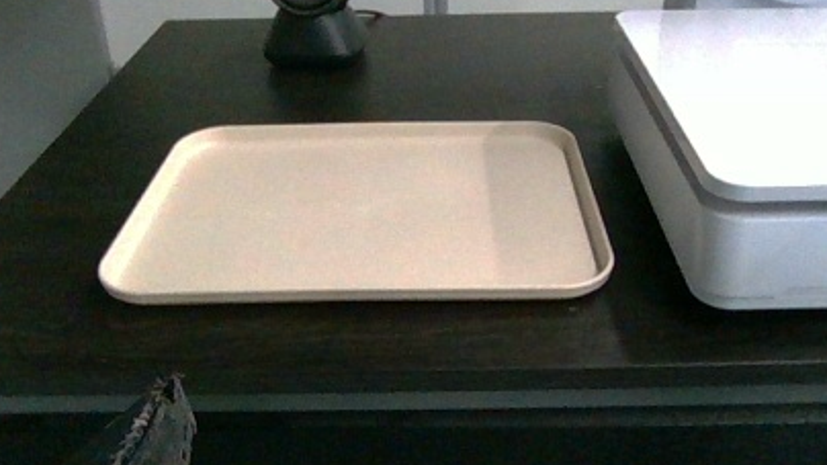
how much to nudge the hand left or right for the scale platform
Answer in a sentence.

I'd say 15.9 centimetres right.

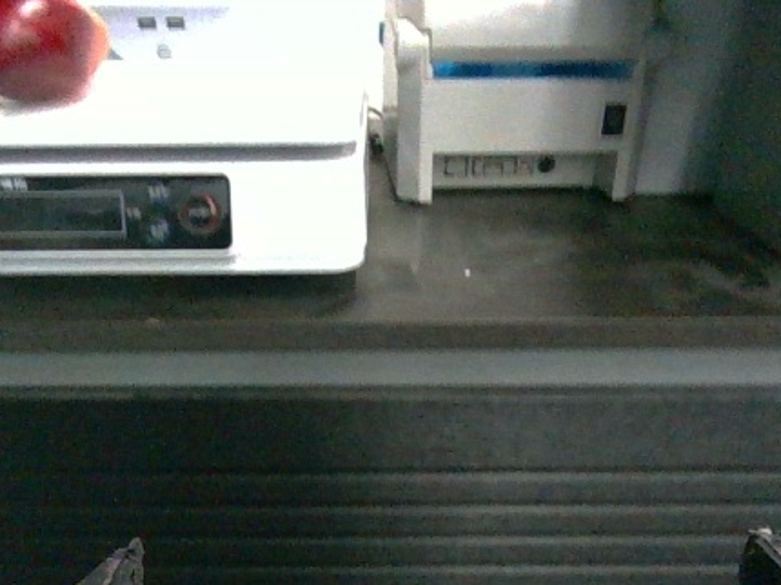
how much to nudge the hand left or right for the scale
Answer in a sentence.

I'd say 9.4 centimetres left.

